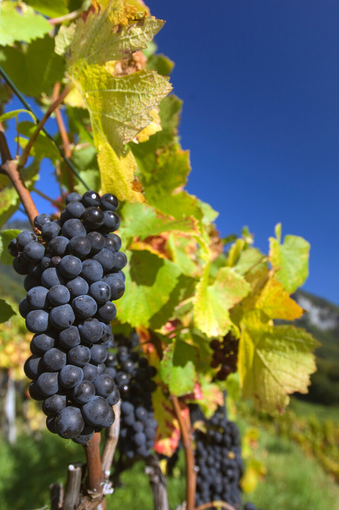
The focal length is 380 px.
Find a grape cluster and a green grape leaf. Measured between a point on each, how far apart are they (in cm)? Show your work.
Grape cluster: at (71, 311), depth ≈ 20.0 cm
Green grape leaf: at (106, 35), depth ≈ 22.5 cm
Difference in the image plane ≈ 16.3 cm
Depth difference = 22.5 - 20.0 = 2.5 cm
Straight-line distance = √(difference in the image plane² + depth difference²) = √(16.3² + 2.5²) = 16.5 cm
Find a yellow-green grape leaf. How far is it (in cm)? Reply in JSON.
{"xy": [273, 362], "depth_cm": 33.4}
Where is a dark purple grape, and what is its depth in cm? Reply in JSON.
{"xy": [69, 422], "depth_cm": 18.3}
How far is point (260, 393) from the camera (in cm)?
33.7
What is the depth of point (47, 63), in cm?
37.9
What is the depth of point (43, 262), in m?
0.211
